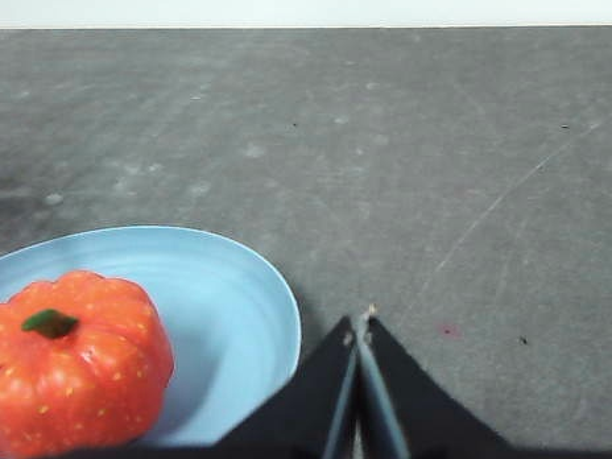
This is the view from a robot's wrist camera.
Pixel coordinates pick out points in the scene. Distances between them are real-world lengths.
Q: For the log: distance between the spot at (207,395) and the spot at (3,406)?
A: 0.084 m
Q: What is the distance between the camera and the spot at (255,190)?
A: 0.424 m
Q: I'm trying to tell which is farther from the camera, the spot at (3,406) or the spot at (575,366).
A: the spot at (575,366)
